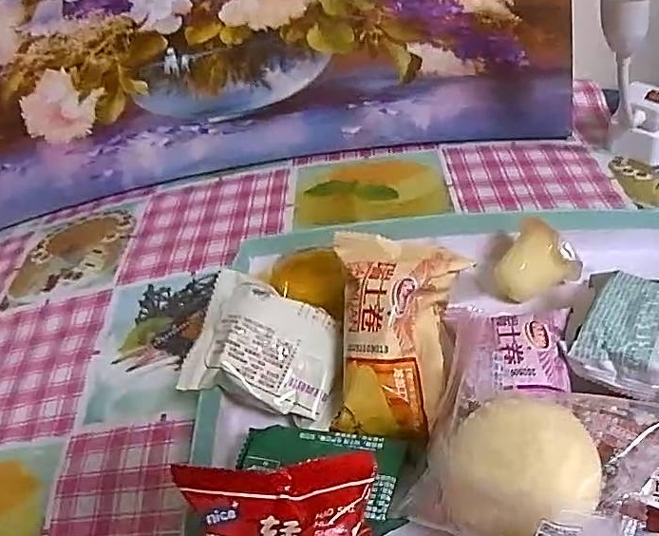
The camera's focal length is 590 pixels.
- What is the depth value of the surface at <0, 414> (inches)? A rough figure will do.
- ~13 in
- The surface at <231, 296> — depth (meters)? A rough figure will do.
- ~0.29 m
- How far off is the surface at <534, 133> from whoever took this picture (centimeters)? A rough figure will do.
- ~48 cm
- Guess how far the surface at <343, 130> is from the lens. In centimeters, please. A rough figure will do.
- ~49 cm
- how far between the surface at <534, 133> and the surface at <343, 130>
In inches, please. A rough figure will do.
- ~6 in
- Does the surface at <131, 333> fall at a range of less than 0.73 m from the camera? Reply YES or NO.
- YES
